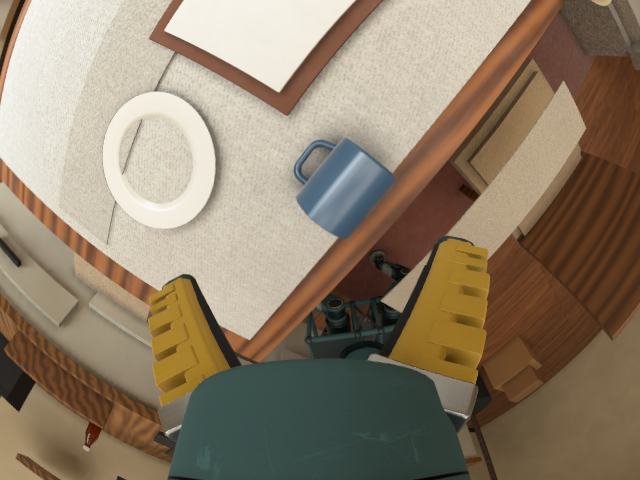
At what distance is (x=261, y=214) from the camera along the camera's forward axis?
382 millimetres

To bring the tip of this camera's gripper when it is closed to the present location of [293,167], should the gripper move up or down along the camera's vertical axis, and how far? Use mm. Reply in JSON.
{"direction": "up", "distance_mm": 121}

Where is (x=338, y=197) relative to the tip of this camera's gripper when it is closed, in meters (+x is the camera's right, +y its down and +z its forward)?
(0.023, -0.069, 0.174)

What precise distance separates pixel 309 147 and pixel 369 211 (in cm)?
11.8

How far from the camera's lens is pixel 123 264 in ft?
1.385

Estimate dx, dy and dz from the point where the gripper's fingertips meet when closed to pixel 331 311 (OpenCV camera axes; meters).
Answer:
(0.046, 0.249, 0.843)

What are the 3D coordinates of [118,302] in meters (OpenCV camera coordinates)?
(-0.828, 0.257, 0.828)

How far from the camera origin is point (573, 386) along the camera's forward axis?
215.2 centimetres

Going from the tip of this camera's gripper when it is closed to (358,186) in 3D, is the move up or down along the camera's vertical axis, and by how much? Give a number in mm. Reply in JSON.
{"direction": "up", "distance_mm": 80}

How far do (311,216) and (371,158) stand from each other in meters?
0.096

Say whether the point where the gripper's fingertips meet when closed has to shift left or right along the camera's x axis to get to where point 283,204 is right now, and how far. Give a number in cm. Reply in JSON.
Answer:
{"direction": "left", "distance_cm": 5.1}

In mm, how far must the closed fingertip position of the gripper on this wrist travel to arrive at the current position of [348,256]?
317

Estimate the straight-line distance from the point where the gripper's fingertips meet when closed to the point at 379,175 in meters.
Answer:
0.200

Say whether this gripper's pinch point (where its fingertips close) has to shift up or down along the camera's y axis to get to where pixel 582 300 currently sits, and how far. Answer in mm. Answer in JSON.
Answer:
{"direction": "down", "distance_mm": 143}

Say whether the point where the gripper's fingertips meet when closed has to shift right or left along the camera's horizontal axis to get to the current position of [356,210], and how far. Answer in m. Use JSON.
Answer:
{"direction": "right", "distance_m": 0.045}

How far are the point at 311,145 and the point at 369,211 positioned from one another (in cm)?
11.8

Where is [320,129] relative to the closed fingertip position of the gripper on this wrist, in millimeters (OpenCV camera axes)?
(3, -168, 209)

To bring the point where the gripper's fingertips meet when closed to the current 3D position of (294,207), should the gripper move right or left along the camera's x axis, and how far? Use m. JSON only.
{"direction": "left", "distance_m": 0.035}

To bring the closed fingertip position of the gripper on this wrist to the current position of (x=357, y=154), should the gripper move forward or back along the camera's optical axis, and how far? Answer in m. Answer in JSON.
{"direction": "forward", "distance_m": 0.158}

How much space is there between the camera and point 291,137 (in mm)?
330
